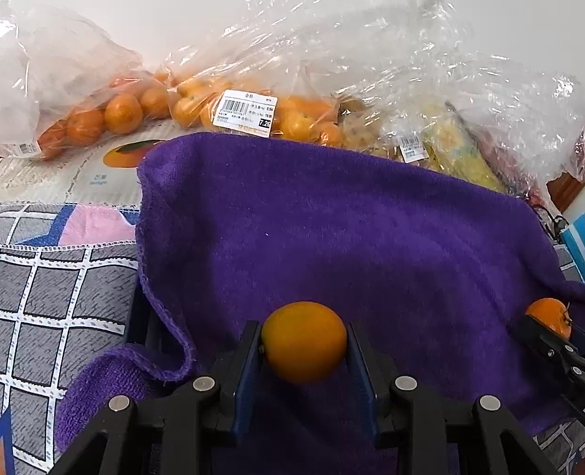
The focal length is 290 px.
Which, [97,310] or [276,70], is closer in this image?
[97,310]

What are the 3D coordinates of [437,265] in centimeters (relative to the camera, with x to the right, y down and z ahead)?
(10.6, 1.9, 19.1)

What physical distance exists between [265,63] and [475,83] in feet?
0.703

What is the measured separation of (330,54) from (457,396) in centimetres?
29.5

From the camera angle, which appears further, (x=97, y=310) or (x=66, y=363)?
(x=97, y=310)

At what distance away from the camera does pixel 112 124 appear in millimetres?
216

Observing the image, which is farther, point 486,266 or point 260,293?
point 486,266

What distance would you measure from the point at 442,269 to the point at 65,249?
0.851 ft

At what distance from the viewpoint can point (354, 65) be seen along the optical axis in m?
0.241

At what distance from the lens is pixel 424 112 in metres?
0.247

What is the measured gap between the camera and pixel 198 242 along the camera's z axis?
6.19 inches

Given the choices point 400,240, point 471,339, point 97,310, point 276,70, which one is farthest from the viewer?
point 276,70

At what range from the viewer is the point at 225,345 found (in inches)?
5.00

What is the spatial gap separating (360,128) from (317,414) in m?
0.233

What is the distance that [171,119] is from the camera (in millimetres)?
262

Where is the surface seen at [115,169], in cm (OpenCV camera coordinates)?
(-14.2, -5.6, 19.5)

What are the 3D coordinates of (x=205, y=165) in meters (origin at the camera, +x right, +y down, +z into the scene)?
(-0.056, -0.047, 0.175)

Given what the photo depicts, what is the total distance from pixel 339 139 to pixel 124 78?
225 millimetres

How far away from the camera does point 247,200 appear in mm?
186

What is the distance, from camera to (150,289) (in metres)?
0.101

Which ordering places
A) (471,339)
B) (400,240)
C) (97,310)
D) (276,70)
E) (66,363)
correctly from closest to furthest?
(66,363) < (97,310) < (471,339) < (400,240) < (276,70)

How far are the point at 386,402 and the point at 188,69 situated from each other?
0.296 meters

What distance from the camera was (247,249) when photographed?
0.552 feet
